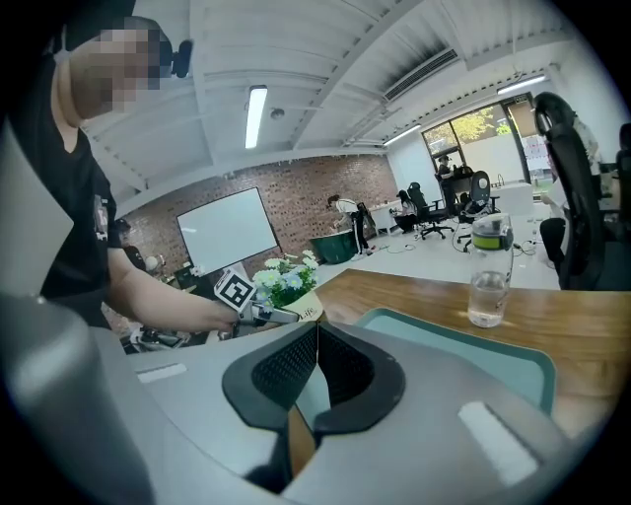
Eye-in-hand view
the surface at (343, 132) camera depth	3.23 metres.
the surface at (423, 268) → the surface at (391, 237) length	1.95 metres.
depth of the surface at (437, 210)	2.40 metres.
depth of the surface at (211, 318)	0.25 metres.
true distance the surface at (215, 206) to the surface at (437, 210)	3.79 metres.
